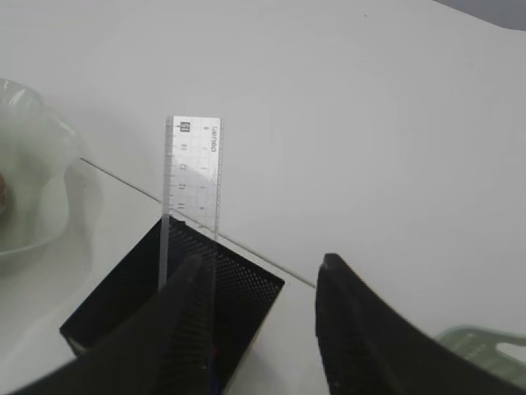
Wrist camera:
I need the approach-axis distance from the fingertips to the ruler.
A) 52 millimetres
B) 93 millimetres
Answer: B
how far left or right do the fingers have to go to be in line with the ruler
A) right by 31 millimetres
B) left by 31 millimetres
Answer: B
